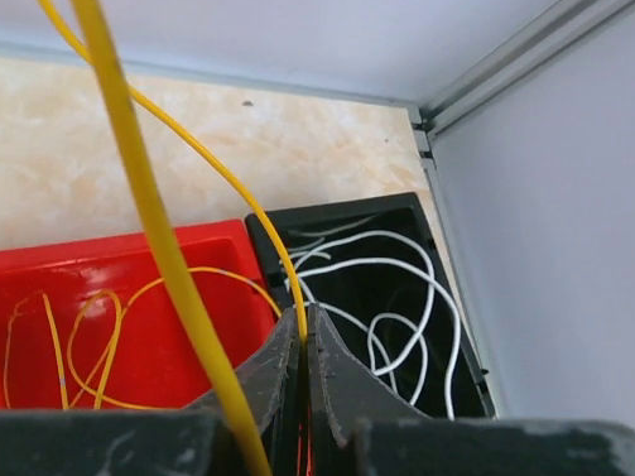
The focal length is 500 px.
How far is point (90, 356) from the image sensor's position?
0.815ft

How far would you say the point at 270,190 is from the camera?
0.35 meters

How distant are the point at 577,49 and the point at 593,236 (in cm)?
15.1

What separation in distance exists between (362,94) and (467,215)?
16.0 centimetres

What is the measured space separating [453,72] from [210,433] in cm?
47.1

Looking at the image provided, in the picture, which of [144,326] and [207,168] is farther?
[207,168]

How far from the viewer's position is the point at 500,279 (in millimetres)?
470

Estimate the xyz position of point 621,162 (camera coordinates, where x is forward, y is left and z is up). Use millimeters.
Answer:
(375, -232, 58)

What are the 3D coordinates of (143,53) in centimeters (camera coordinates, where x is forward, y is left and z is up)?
(33.1, 11.6, 12.3)

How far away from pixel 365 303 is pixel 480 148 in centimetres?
22.6

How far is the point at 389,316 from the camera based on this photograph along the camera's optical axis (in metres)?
0.32

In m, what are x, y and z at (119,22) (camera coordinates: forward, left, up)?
(0.305, 0.122, 0.132)

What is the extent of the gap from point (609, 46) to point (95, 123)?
37.3 centimetres

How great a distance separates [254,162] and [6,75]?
0.504 feet

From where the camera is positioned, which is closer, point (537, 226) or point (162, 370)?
point (162, 370)

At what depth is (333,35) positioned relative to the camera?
365 mm

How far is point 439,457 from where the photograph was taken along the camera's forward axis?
0.03 metres

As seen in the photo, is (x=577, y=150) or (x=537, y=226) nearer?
(x=577, y=150)

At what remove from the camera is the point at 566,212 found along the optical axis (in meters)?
0.41

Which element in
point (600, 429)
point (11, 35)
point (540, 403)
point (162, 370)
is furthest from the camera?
point (540, 403)

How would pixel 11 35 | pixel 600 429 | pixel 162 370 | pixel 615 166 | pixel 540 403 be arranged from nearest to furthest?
pixel 600 429 < pixel 162 370 < pixel 11 35 < pixel 615 166 < pixel 540 403

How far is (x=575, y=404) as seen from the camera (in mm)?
413

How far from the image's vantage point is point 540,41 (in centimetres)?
40.4
